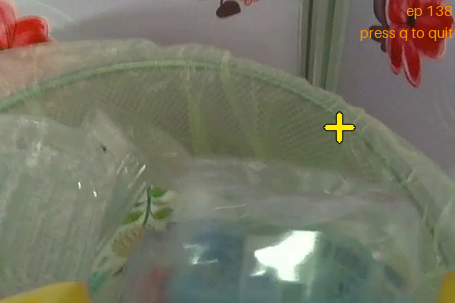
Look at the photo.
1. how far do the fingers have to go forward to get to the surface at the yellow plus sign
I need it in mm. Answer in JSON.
{"value_mm": 116}
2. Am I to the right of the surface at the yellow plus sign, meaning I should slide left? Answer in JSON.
{"value": false}
